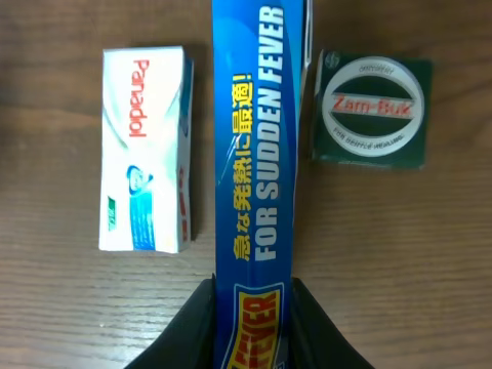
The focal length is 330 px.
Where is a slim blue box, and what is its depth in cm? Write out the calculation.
Pixel: (261, 29)
Opposite edges: (216, 184), (294, 184)
Apparent span = 294 - 216 = 78 px
Real span: about 1.9 cm
Distance from the camera = focal length * real span / apparent span = 330 * 1.9 / 78 = 8.0 cm
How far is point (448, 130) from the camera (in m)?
0.209
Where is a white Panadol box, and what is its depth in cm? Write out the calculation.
Pixel: (148, 73)
Opposite edges: (144, 250), (147, 48)
Apparent span = sqrt((147 - 144)^2 + (250 - 48)^2) = 202 px
Real span: about 11.9 cm
Distance from the camera = focal length * real span / apparent span = 330 * 11.9 / 202 = 19.4 cm
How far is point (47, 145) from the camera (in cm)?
22.8
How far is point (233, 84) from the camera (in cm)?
7.7
